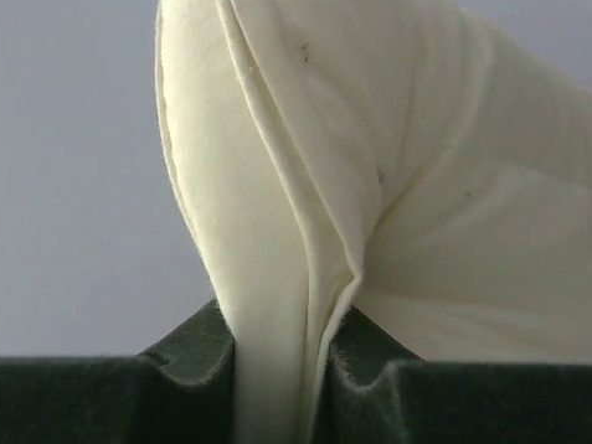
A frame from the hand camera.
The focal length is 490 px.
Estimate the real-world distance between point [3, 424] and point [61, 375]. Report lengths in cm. 0.5 cm
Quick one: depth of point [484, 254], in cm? 21.7 cm
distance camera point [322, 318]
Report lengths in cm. 9.6 cm
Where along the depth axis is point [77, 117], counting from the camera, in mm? 308 mm
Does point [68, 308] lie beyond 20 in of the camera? no
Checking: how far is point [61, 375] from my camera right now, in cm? 3.4 cm
